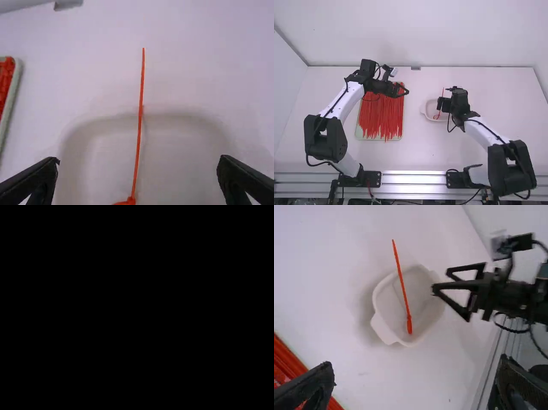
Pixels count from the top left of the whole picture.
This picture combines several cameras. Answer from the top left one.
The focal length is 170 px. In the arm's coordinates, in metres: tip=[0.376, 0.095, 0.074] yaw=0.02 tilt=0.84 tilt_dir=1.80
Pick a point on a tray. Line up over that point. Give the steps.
Tray: pixel (12, 96)
Spot straight below the gripper: (159, 166)
Offset right in the image ≈ -0.235 m
Offset up in the image ≈ 0.110 m
Image right, in the arm's axes = (cos(yaw), sin(yaw)) = (cos(0.02), sin(0.02)) = (1.000, 0.020)
Image up, in the arm's axes = (-sin(yaw), cos(yaw)) = (-0.020, 1.000)
Move = offset right × image right + offset up × image up = -0.235 × (1.000, 0.020) + 0.110 × (-0.020, 1.000) = (-0.237, 0.105) m
New position = tip + move = (0.376, 0.095) + (-0.237, 0.105) = (0.139, 0.200) m
Distance to move = √((-0.237)² + 0.105²) = 0.259 m
Lined up before the move (within 0.02 m)? 0.259 ≥ 0.02, so no
